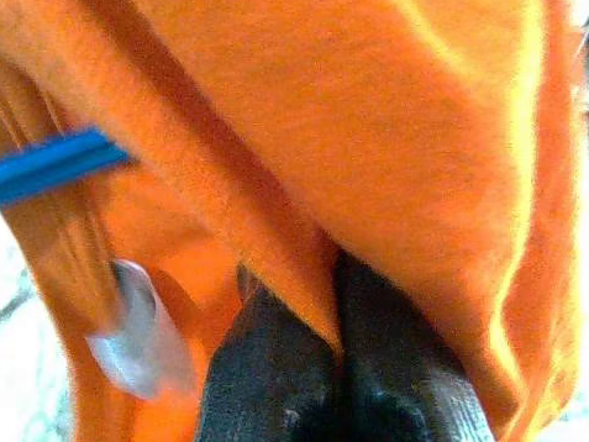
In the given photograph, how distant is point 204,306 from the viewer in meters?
0.11

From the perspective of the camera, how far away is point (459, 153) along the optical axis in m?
0.06

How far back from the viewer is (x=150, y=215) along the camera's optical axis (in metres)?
0.10

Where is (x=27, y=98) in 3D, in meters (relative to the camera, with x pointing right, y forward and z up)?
(-0.041, 0.076, 0.019)

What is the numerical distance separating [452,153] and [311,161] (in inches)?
0.64

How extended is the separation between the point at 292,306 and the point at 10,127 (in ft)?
0.18

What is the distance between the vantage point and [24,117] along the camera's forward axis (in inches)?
3.07

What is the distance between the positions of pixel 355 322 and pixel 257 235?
16 millimetres

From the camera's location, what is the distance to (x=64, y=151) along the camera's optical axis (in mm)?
78

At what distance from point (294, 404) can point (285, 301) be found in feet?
0.04

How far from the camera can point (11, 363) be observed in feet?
2.91

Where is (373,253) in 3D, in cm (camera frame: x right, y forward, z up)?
(1.0, 6.5, -0.4)

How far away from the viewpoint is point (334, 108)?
0.189ft

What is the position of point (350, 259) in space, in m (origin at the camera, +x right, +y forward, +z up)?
(0.007, 0.069, -0.005)

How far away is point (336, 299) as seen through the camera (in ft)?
0.22

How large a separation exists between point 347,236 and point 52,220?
0.184ft

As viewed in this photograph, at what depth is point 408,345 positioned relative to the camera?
0.06m
